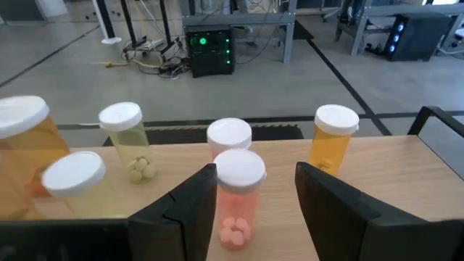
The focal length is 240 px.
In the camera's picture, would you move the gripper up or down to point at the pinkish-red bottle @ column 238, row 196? Down.
